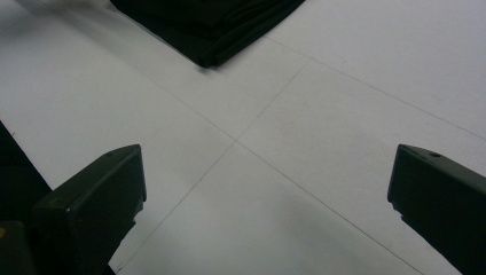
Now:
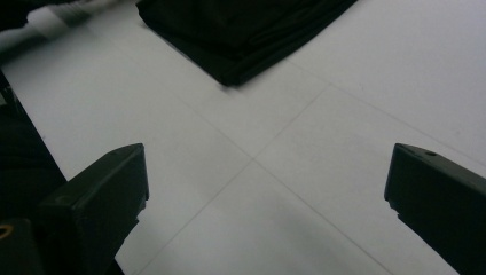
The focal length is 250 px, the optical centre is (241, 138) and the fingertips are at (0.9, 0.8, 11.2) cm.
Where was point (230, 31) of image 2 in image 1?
[205, 9]
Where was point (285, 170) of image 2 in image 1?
[270, 149]
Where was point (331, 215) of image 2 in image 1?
[318, 191]
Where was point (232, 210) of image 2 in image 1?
[217, 194]
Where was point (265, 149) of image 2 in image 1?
[248, 129]
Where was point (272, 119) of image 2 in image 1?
[253, 99]
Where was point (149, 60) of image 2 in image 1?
[121, 45]
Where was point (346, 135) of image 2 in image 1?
[330, 110]
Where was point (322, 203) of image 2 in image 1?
[308, 179]
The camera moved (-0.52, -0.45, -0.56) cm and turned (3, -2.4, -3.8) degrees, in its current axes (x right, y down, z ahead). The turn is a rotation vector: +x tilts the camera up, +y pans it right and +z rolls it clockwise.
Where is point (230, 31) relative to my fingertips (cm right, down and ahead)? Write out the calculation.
In image 1: (205, 9)
Lens distortion: small
Corrected for the turn = (205, 9) rotated by (-3, 2.4, 3.8) degrees = (224, 24)
Shift in y = 24 - 31 = -7 px, too small to triangulate
Estimated depth ≈ 22.7 cm
Right of the camera = (x - centre x) × depth / focal length = (230 - 241) × 22.7 / 250 = -1.0 cm
Down from the camera = (y - centre y) × depth / focal length = (31 - 138) × 22.7 / 250 = -9.7 cm
Offset = (right, down, depth) - fingertips = (-1.0, -9.7, 22.7) - (0.9, 0.8, 11.2) = (-1.9, -10.5, 11.5) cm
Would closing now pinch that exact spot? no
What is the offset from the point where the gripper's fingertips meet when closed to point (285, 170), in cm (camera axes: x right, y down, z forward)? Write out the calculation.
In image 1: (270, 149)
Lens distortion: small
Corrected for the turn = (270, 149) rotated by (-3, 2.4, 3.8) degrees = (280, 165)
Shift in x = 280 - 285 = -5 px, too small to triangulate
Estimated depth ≈ 17.0 cm
Right of the camera = (x - centre x) × depth / focal length = (285 - 241) × 17.0 / 250 = 3.0 cm
Down from the camera = (y - centre y) × depth / focal length = (170 - 138) × 17.0 / 250 = 2.2 cm
Offset = (right, down, depth) - fingertips = (3.0, 2.2, 17.0) - (0.9, 0.8, 11.2) = (2.1, 1.4, 5.8) cm
Would closing now pinch that exact spot? no
